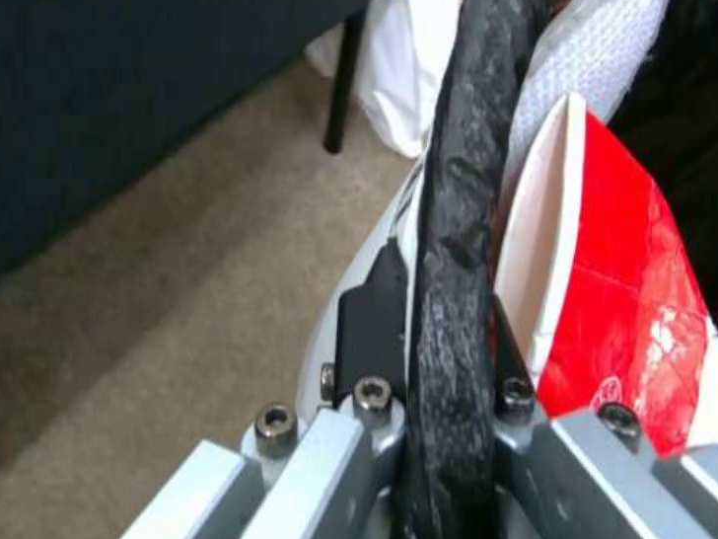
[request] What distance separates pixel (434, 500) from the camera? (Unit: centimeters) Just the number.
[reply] 8.7
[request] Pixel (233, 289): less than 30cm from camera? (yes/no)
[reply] No.
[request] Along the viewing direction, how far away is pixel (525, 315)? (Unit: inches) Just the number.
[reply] 5.7
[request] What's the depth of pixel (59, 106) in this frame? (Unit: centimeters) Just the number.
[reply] 25.0
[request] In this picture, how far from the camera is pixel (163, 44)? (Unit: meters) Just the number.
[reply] 0.287
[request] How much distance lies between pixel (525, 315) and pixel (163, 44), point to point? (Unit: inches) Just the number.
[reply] 9.6
